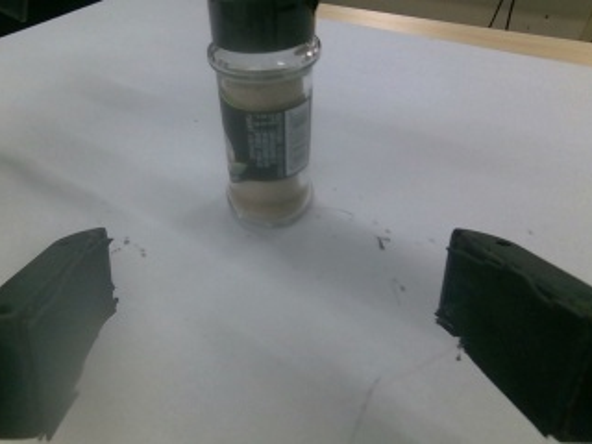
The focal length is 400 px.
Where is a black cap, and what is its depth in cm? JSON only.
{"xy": [256, 24], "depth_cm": 12.8}
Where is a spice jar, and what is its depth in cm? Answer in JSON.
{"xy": [263, 50], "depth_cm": 13.3}
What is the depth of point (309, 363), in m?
0.141
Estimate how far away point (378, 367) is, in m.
0.138
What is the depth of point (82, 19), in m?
0.456
